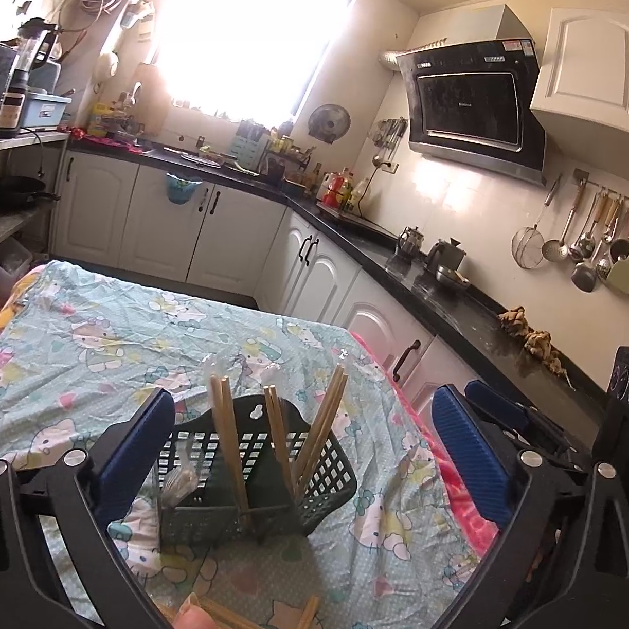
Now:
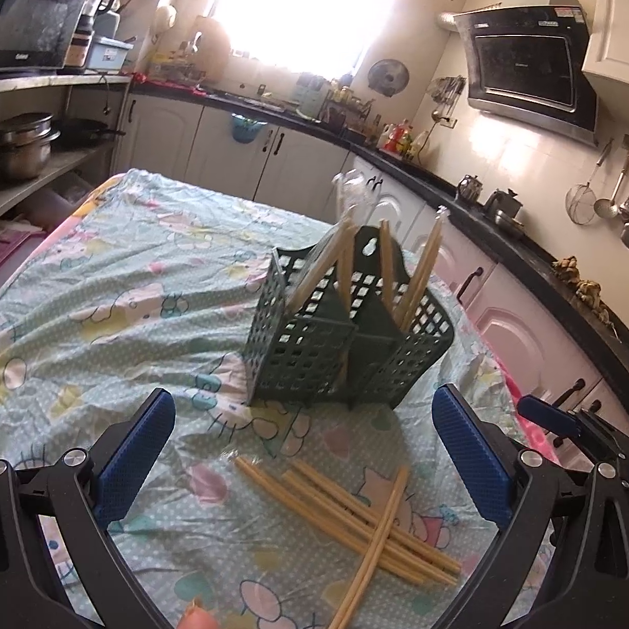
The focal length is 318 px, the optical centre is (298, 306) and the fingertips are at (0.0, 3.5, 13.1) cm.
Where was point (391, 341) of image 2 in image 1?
[285, 507]
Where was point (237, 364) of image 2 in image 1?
[146, 510]
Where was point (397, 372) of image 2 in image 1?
[305, 511]
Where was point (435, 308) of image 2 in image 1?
[338, 456]
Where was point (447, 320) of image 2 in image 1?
[348, 471]
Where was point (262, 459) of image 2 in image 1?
[174, 600]
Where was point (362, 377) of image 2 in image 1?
[266, 523]
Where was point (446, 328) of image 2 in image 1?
[348, 478]
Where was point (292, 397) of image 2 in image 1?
[199, 543]
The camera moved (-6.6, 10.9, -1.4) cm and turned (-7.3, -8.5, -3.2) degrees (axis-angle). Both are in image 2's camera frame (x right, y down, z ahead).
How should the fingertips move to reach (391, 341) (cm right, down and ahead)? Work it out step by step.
Match in image 1: (285, 507)
Lens distortion: too large to triangulate
Depth by eye ≈ 26.3 cm
Right of the camera ≈ 8.0 cm
Down from the camera ≈ 3.0 cm
Offset = (right, down, depth) - fingertips = (8.0, 3.0, 26.3) - (0.0, 3.5, 13.1) = (8.0, -0.5, 13.2) cm
Between the fingers? no
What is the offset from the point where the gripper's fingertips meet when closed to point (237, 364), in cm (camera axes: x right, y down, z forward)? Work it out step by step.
Match in image 1: (146, 510)
Lens distortion: too large to triangulate
Depth by eye ≈ 30.7 cm
Right of the camera = (x - centre x) · depth / focal length = (237 - 298) · 30.7 / 318 = -5.9 cm
Down from the camera = (y - centre y) · depth / focal length = (364 - 306) · 30.7 / 318 = 5.6 cm
Offset = (right, down, depth) - fingertips = (-5.9, 5.6, 30.7) - (0.0, 3.5, 13.1) = (-5.9, 2.1, 17.6) cm
Between the fingers? no
